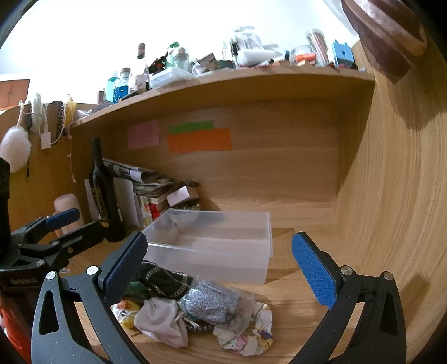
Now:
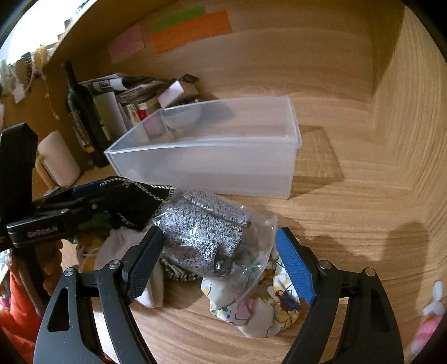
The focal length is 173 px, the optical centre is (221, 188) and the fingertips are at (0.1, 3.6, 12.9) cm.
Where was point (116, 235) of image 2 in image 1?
[149, 303]
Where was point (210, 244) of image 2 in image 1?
[223, 306]
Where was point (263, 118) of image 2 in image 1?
[248, 226]
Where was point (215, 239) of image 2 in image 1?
[225, 304]
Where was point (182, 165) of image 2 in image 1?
[189, 259]
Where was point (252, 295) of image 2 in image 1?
[244, 334]
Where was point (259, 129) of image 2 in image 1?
[244, 233]
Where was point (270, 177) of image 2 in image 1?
[253, 271]
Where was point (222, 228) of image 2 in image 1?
[228, 300]
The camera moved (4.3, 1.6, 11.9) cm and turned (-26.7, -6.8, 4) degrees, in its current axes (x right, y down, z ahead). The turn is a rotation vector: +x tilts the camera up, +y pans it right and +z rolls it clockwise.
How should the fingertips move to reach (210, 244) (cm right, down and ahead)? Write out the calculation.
Same point in image 1: (223, 306)
Lens distortion: large, but it mostly cancels out here
With the camera's turn undone = (223, 306) rotated by (26.7, 6.8, -4) degrees = (246, 211)
Parallax in x = 246 - 210 = 36 px
Pixels from centre = 246 - 221 = 25 px
Depth = (focal length × move right - pixels from centre × move ahead) / parallax = (173 × 4.3 - 25 × 11.9) / 36 = (743.9 - 297.5) / 36 = 446.4 / 36 = 12.4 cm
Right of the camera = (x - centre x) × depth / focal length = (210 - 221) × 12.4 / 173 = -0.8 cm
Down from the camera = (y - centre y) × depth / focal length = (244 - 188) × 12.4 / 173 = 4.0 cm
Offset = (right, down, depth) - fingertips = (-0.8, 4.0, 12.4) - (0.1, 3.6, 12.9) = (-0.9, 0.4, -0.5) cm
Between the fingers? yes
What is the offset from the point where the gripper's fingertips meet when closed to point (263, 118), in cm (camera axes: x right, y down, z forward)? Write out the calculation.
Same point in image 1: (248, 226)
Lens distortion: too large to triangulate
Estimated depth ≈ 27.5 cm
Right of the camera ≈ 7.2 cm
Down from the camera ≈ -12.0 cm
Offset = (right, down, depth) - fingertips = (7.2, -12.0, 27.5) - (0.1, 3.6, 12.9) = (7.1, -15.6, 14.6) cm
Between the fingers? no
